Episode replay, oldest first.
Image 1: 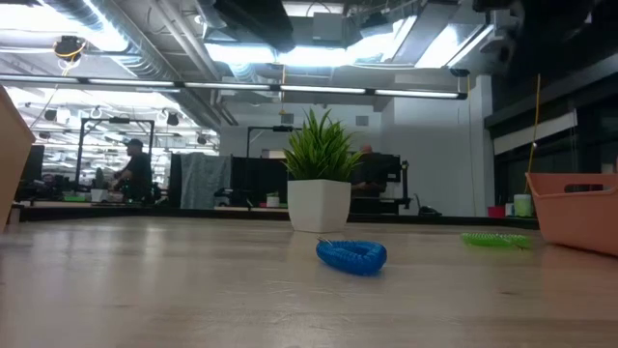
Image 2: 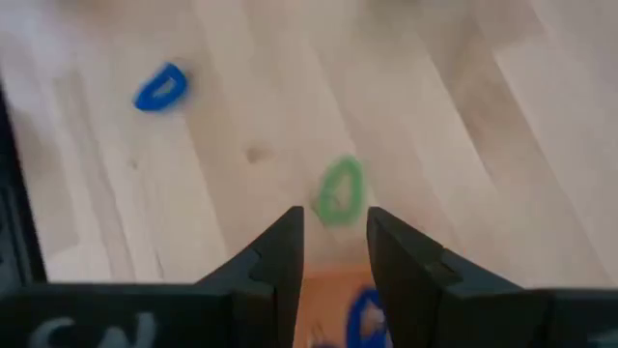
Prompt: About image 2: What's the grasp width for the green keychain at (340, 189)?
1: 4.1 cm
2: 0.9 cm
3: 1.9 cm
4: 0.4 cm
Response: 1

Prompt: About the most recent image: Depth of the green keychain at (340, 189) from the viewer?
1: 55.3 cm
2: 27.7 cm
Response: 2

